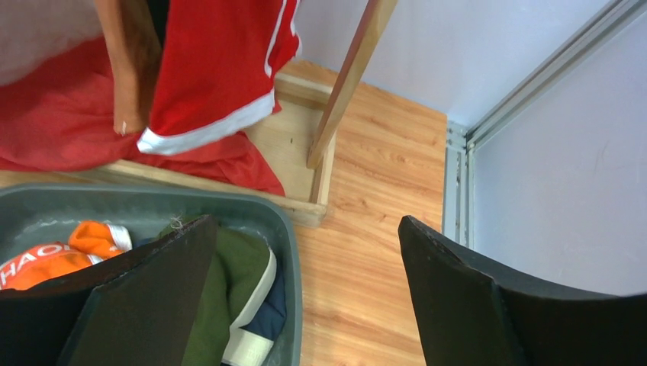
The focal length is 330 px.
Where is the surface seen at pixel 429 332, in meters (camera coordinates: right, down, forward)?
(0.037, 0.051, 0.111)

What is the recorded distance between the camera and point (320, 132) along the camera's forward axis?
0.47m

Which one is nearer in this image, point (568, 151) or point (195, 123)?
point (195, 123)

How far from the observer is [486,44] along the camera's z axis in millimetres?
543

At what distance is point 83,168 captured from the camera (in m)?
0.37

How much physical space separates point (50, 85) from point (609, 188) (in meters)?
0.68

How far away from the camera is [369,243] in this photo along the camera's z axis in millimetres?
501

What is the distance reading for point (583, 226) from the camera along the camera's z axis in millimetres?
405

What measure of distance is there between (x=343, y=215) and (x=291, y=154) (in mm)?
129

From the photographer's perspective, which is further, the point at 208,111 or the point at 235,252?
the point at 235,252

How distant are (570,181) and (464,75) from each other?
263 mm

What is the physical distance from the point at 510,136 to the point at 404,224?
562 millimetres

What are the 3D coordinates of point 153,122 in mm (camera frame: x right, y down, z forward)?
(-105, -37, 205)

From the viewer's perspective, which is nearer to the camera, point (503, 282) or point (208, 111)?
point (503, 282)

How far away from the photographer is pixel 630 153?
0.38 m

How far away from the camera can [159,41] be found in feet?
0.70

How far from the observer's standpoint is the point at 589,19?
47.6 centimetres

